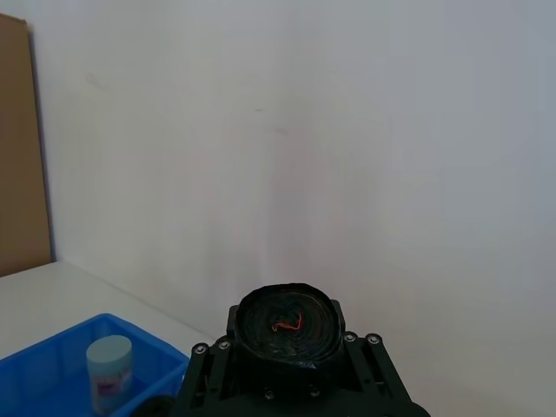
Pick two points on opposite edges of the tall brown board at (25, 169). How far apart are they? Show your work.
Physical span ≈ 50.5 cm
Opposite edges: (25, 23), (25, 268)
Span in the image = 268 - 23 = 245 px
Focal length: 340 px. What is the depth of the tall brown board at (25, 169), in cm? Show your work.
Distance from the camera = focal length × physical span / span in the image = 340 × 50.5 / 245 = 70.1 cm
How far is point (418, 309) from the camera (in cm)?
37.2
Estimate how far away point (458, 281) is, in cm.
34.5
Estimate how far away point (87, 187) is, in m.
0.672
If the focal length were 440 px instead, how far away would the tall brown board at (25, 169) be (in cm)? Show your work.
Distance from the camera = focal length × physical span / span in the image = 440 × 50.5 / 245 = 90.7 cm
